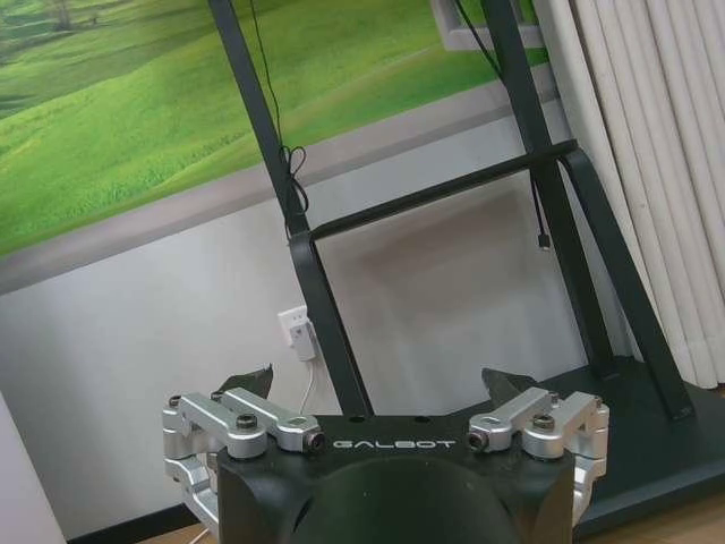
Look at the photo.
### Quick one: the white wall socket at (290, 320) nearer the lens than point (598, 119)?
no

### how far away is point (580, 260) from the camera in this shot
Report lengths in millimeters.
Somewhere near 907 mm.

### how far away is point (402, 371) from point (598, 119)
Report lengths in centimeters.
~67.4 cm

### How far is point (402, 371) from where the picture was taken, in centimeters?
The camera is 105.2 cm from point (402, 371).

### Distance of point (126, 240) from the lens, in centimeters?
It's roughly 101.7 cm from the lens.

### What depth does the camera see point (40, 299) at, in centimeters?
It's 103.1 cm away.

